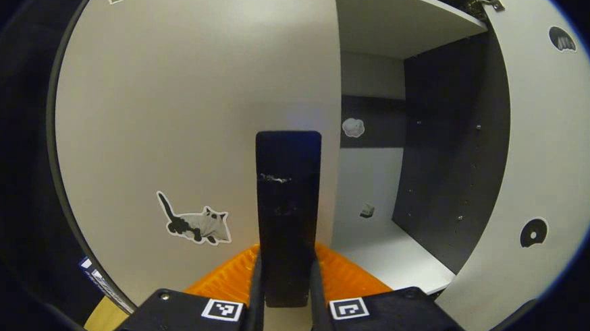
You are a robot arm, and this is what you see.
Of the point at (x=260, y=305) and the cat sticker at (x=196, y=224), which sits deeper in the scene?
[A] the cat sticker at (x=196, y=224) [B] the point at (x=260, y=305)
A
Is the point at (x=451, y=69) more remote from the camera than the white shelf at (x=395, y=15)?
[A] Yes [B] No
A
What's the range from the camera to the point at (x=431, y=287)?
[A] 7.7 centimeters [B] 4.3 centimeters [C] 25.0 centimeters [D] 13.9 centimeters
C
which is deeper the point at (x=372, y=265) or the point at (x=281, y=267)
[A] the point at (x=281, y=267) [B] the point at (x=372, y=265)
B
